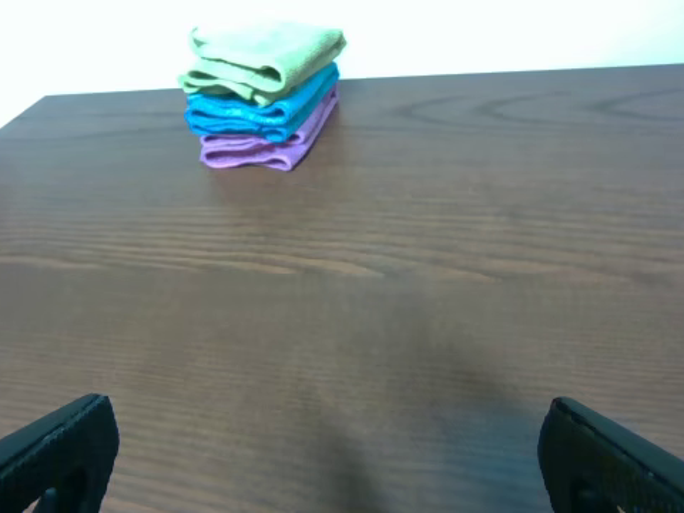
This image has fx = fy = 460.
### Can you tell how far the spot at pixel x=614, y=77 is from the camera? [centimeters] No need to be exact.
About 52 centimeters.

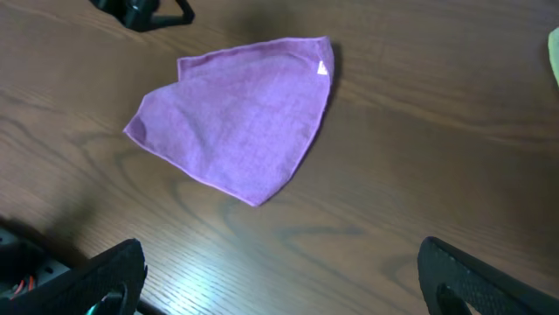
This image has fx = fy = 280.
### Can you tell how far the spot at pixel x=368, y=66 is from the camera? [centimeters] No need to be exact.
About 45 centimeters.

